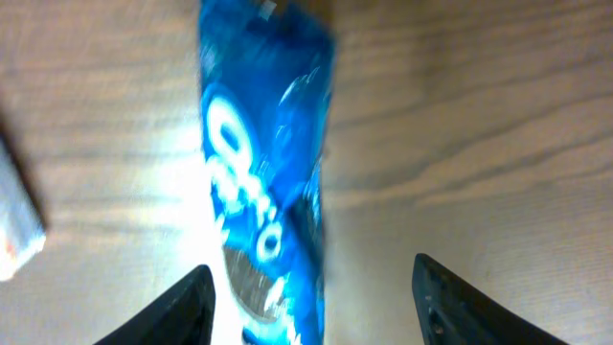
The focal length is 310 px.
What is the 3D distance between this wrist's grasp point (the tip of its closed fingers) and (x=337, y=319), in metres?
0.138

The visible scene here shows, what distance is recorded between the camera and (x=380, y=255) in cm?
18.6

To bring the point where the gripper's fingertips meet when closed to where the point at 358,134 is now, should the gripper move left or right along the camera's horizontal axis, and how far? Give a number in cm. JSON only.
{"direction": "right", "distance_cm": 2.6}

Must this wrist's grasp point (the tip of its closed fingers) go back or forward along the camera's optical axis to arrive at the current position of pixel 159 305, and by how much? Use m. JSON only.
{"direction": "back", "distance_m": 0.027}

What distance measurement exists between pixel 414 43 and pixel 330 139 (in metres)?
0.054

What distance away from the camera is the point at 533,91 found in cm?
14.2

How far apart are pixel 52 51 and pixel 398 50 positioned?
13.9cm

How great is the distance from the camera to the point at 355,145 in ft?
0.492

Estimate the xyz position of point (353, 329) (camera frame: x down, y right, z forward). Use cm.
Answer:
(11.2, 3.6, 21.9)

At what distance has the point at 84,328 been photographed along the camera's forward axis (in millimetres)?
201

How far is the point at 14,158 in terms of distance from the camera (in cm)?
14.2

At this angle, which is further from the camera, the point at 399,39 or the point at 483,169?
the point at 483,169

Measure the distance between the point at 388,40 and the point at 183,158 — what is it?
106mm

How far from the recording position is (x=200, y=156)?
0.148m

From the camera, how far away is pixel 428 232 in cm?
18.0

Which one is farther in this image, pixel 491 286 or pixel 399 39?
pixel 491 286

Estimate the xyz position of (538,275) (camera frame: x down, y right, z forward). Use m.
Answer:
(0.069, 0.156, 0.205)

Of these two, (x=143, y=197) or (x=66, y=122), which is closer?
(x=66, y=122)

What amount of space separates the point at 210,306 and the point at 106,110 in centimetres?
9.7

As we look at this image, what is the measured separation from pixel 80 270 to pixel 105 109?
0.104 meters

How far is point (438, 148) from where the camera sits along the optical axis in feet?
0.504

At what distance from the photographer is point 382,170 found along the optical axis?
0.158 meters

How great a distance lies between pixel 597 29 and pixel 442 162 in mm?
82

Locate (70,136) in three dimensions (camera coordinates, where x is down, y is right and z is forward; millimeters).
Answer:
(-16, -105, 138)

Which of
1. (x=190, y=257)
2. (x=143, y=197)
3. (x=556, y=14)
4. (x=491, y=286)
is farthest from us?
(x=491, y=286)

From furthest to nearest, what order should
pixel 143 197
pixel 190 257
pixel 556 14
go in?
pixel 190 257, pixel 143 197, pixel 556 14

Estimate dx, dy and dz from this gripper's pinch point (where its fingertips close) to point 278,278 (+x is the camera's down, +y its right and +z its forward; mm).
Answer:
(14, -11, 48)
